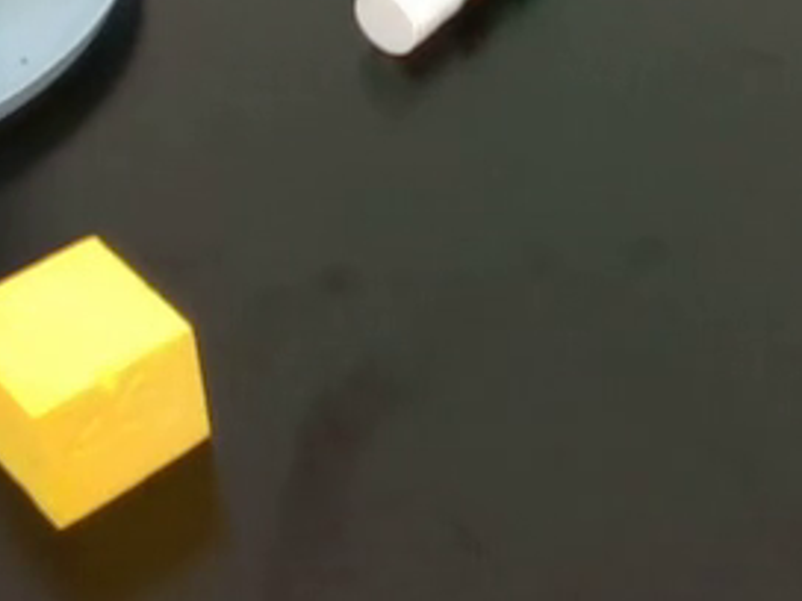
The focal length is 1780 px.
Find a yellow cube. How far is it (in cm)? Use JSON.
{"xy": [72, 360], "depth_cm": 33.7}
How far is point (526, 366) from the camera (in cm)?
38.2
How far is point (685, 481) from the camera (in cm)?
35.9
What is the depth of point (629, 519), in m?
0.352
